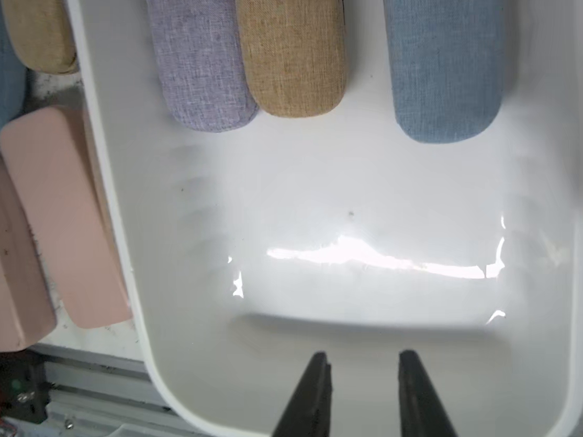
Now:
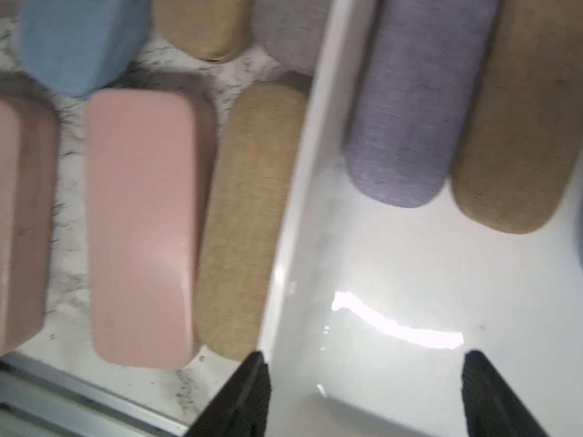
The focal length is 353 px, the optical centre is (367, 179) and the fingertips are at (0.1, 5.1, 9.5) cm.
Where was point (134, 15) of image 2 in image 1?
[5, 60]
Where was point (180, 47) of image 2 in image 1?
[44, 70]
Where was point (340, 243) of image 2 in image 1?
[214, 181]
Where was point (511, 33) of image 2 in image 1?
out of view
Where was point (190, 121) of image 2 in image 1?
[65, 124]
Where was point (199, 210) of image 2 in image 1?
[93, 190]
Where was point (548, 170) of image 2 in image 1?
[308, 44]
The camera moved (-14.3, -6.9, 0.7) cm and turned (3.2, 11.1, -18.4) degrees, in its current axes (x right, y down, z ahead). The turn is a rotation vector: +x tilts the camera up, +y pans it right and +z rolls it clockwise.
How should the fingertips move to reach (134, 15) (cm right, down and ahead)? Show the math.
In image 1: (5, 60)
Lens distortion: small
Corrected for the turn = (5, 60) rotated by (-3.2, -11.1, 18.4) degrees = (-82, -88)
Disparity in x = -82 - 134 = -216 px
Pixels from centre = -82 - 367 = -449 px
Depth = (focal length · move right - pixels from centre · move ahead) / disparity = (353 · (-14.3) - (-449) · 0.7) / (-216) = (-5047.9 - (-314.3)) / (-216) = -4733.6 / (-216) = 21.9 cm
Right of the camera ≈ -14.5 cm
Down from the camera ≈ -9.5 cm
Offset = (right, down, depth) - fingertips = (-14.5, -9.5, 21.9) - (0.1, 5.1, 9.5) = (-14.6, -14.6, 12.4) cm
Between the fingers? no
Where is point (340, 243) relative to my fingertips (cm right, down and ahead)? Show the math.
In image 1: (214, 181)
Lens distortion: small
Corrected for the turn = (214, 181) rotated by (-3.2, -11.1, 18.4) degrees = (131, 136)
Disparity in x = 131 - 340 = -209 px
Pixels from centre = 131 - 367 = -236 px
Depth = (focal length · move right - pixels from centre · move ahead) / disparity = (353 · (-14.3) - (-236) · 0.7) / (-209) = (-5047.9 - (-165.2)) / (-209) = -4882.7 / (-209) = 23.4 cm
Right of the camera ≈ -1.7 cm
Down from the camera ≈ 4.0 cm
Offset = (right, down, depth) - fingertips = (-1.7, 4.0, 23.4) - (0.1, 5.1, 9.5) = (-1.8, -1.1, 13.9) cm
Between the fingers? no
